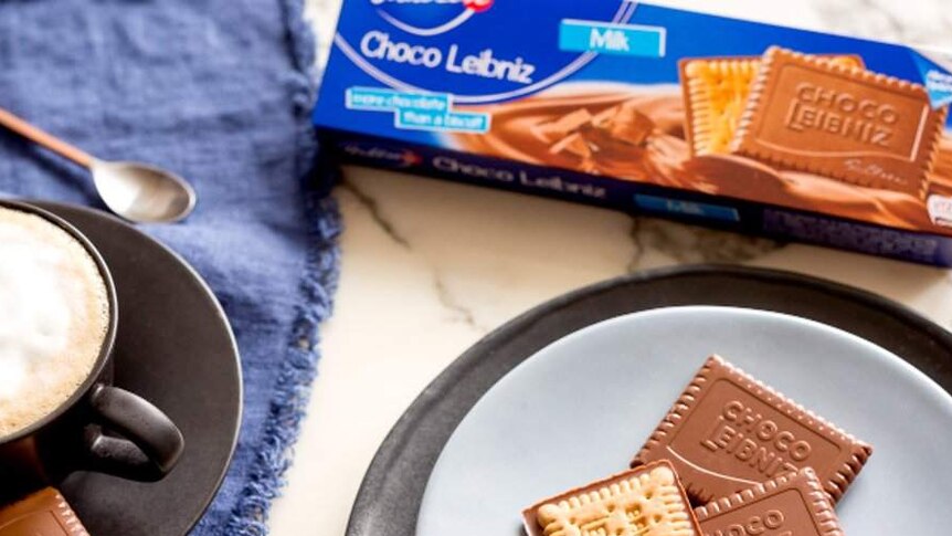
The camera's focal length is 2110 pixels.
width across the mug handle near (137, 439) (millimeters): 33
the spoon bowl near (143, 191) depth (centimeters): 76
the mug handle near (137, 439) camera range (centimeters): 64
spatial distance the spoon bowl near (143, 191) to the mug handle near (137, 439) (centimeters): 15
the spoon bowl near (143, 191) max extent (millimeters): 40
